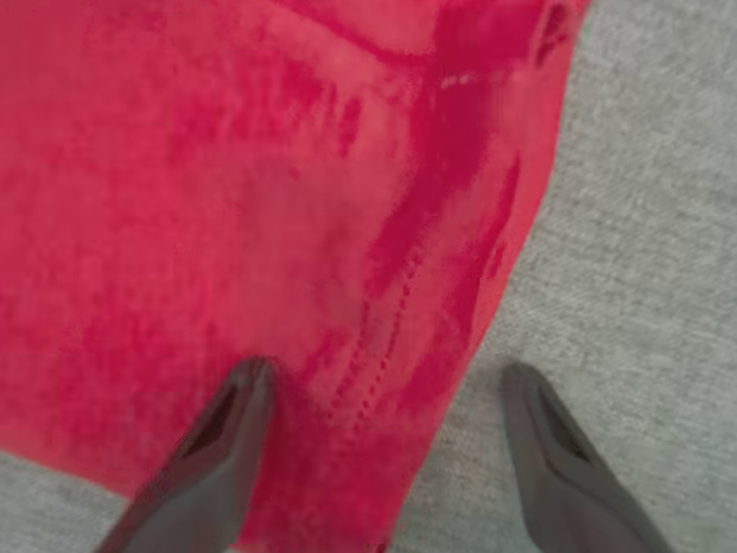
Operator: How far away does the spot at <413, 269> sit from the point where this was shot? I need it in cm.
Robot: 9.1 centimetres
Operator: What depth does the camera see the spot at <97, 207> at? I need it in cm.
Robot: 9.5 centimetres
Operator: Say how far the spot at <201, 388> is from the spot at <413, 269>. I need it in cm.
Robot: 4.1 centimetres
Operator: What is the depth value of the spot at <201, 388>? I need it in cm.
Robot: 9.8 centimetres
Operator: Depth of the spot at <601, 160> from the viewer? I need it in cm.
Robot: 9.0 centimetres
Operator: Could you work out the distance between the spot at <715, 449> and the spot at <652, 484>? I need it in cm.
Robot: 1.2 centimetres
